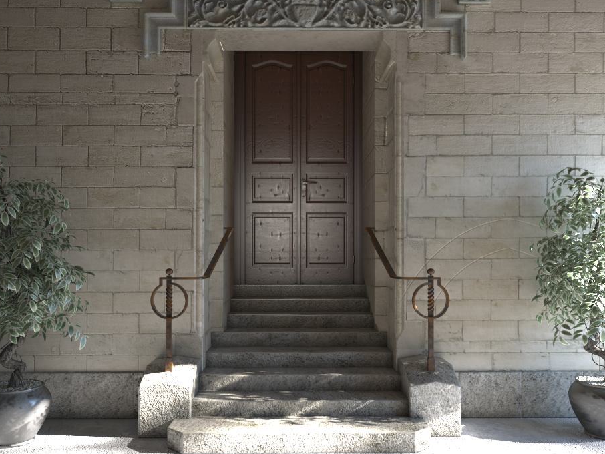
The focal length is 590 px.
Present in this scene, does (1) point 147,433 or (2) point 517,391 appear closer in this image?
(1) point 147,433

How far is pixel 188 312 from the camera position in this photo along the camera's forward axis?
3.84 meters

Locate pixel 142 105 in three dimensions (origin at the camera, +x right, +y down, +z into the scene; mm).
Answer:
(-1045, -791, 3894)

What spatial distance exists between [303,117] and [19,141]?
7.41ft

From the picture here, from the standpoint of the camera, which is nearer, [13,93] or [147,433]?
[147,433]

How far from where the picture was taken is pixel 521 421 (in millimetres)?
3734

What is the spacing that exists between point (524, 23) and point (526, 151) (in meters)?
0.84

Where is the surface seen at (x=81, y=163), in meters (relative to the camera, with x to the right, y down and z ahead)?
(-1.44, -0.41, 3.87)

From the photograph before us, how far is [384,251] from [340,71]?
1.77m

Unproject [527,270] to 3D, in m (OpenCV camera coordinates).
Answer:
(1.47, 0.29, 3.88)

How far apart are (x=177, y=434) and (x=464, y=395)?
6.09ft

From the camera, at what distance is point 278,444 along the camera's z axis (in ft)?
10.2

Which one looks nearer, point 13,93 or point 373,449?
point 373,449

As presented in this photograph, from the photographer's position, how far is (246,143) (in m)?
5.09

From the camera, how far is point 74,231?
3.85 metres

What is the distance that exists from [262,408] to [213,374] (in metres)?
0.44

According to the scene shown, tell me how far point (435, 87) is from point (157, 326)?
240 cm

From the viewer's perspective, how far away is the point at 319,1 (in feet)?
12.9

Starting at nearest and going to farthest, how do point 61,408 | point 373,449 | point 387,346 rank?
point 373,449
point 61,408
point 387,346

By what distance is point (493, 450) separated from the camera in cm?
317

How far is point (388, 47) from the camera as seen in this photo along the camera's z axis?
397cm

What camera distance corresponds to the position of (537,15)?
3957 millimetres

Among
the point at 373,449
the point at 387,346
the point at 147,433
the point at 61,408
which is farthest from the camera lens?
the point at 387,346
